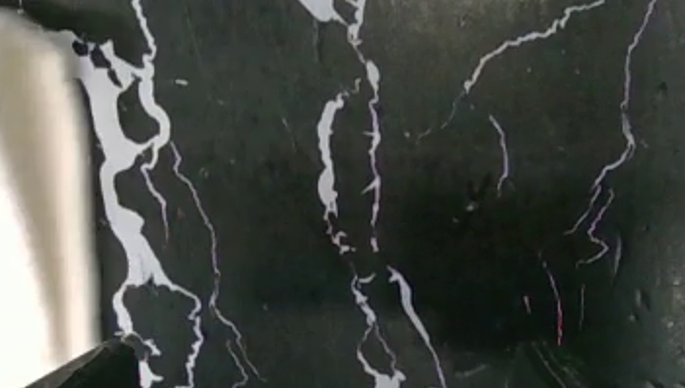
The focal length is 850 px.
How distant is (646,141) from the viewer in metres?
0.173

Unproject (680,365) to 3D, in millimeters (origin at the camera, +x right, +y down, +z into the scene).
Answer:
(74, 37, 179)

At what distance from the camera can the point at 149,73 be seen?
0.198 meters

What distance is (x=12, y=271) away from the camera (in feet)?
0.716

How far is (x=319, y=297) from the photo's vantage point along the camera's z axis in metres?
0.198

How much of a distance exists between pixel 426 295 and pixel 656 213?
5.3 cm

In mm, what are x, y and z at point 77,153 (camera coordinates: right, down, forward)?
(-64, -9, 207)

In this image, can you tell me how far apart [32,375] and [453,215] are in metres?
0.121

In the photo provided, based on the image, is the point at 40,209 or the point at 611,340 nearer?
the point at 611,340

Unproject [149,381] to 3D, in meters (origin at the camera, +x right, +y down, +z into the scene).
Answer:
(-0.049, 0.048, 0.215)

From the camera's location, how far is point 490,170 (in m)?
0.182

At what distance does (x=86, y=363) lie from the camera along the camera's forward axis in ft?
0.418

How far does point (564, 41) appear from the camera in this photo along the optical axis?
173 millimetres

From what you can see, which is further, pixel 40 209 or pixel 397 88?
pixel 40 209

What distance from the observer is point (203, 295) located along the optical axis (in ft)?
0.676

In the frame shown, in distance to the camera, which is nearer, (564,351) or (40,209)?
(564,351)

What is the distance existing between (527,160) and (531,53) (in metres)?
0.022

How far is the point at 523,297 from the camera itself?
18.5cm

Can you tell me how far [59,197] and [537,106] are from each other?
11.6 centimetres

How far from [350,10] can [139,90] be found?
2.10 inches

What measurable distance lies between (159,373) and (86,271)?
31 mm
